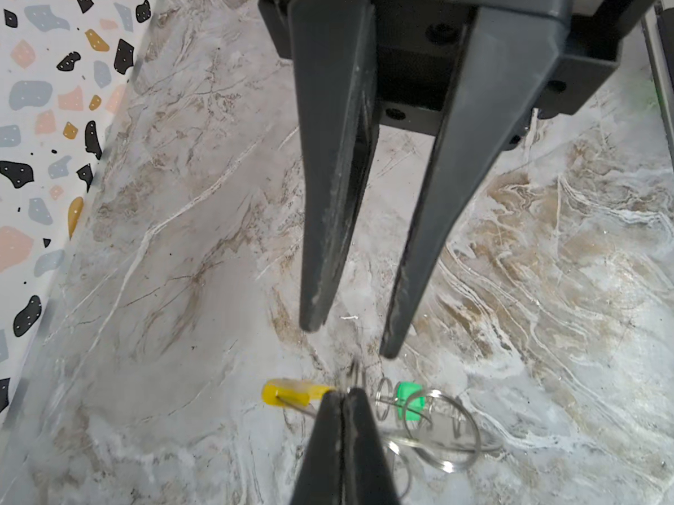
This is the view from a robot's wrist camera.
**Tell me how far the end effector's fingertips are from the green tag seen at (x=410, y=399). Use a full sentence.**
Right now, the green tag seen at (x=410, y=399) is 287 millimetres from the gripper tips.

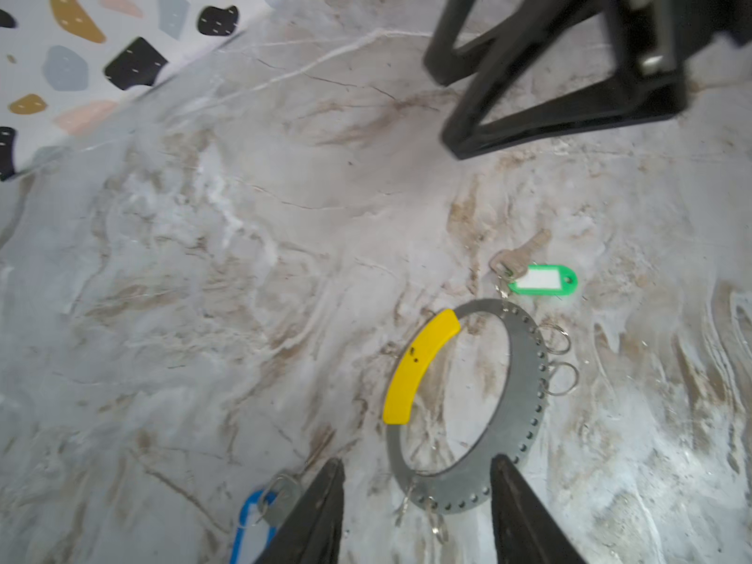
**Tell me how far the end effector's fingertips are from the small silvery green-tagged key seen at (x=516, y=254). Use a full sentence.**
Right now, the small silvery green-tagged key seen at (x=516, y=254) is 181 millimetres from the gripper tips.

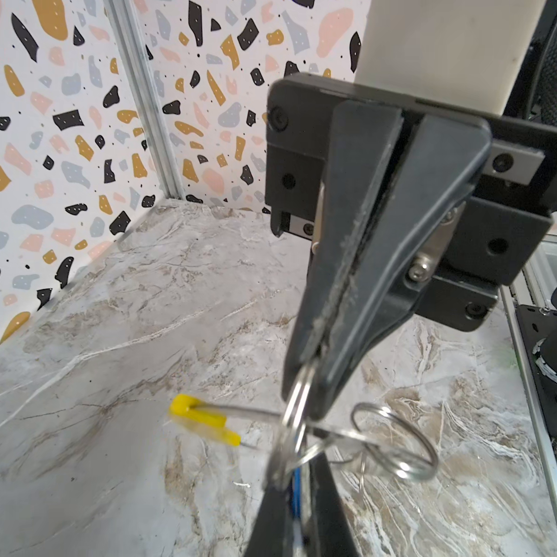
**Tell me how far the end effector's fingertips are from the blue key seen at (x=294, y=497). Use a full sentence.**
Right now, the blue key seen at (x=294, y=497) is 17 millimetres from the gripper tips.

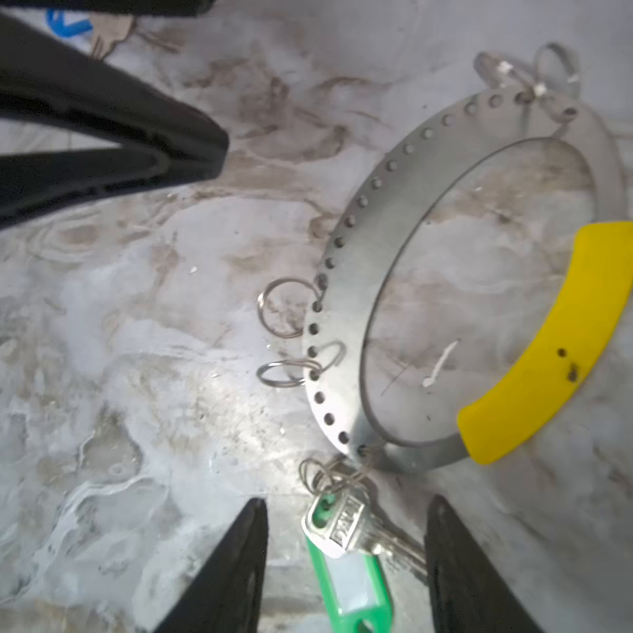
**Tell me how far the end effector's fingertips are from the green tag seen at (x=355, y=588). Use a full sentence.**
Right now, the green tag seen at (x=355, y=588) is 51 millimetres from the gripper tips.

